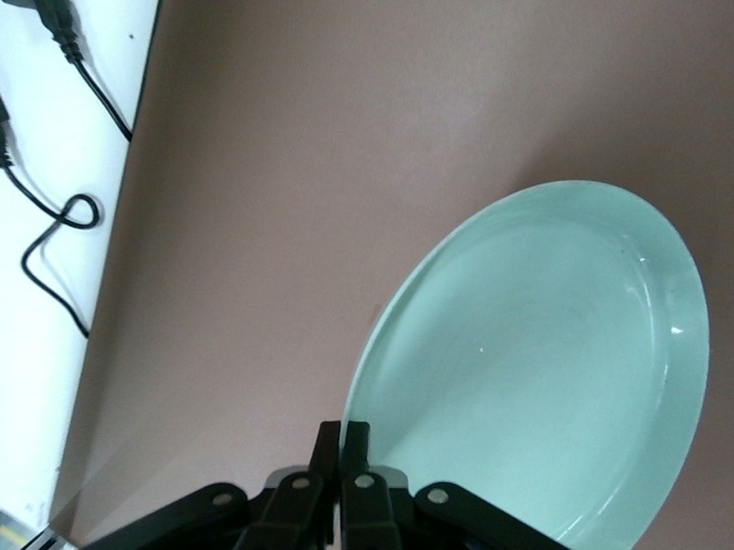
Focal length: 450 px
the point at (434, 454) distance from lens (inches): 6.3
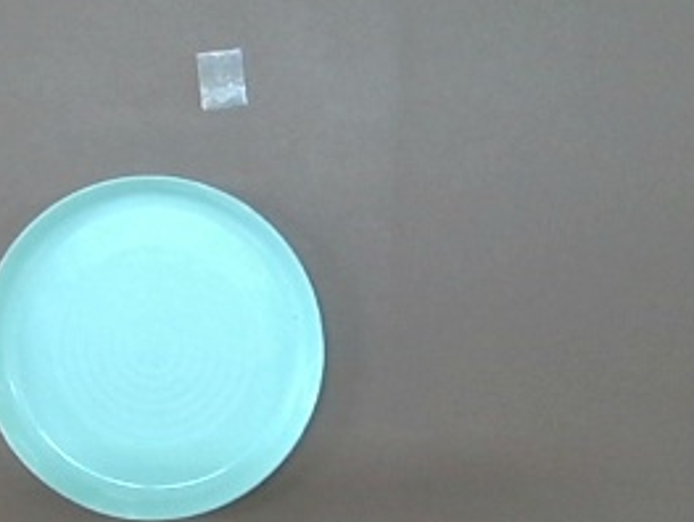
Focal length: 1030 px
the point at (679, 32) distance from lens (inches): 22.5
